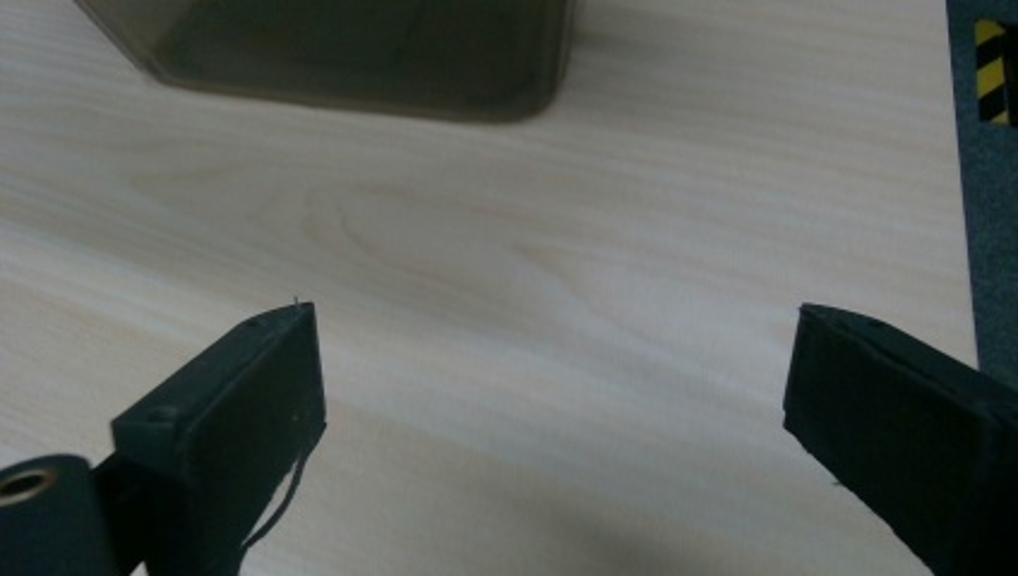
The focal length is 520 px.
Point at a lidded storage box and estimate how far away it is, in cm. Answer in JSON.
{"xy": [361, 56], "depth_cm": 19.7}
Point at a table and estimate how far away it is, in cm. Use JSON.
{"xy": [577, 253], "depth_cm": 18.0}
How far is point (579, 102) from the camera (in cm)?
21.7
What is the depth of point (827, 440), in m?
0.08
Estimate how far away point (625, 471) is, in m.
0.14
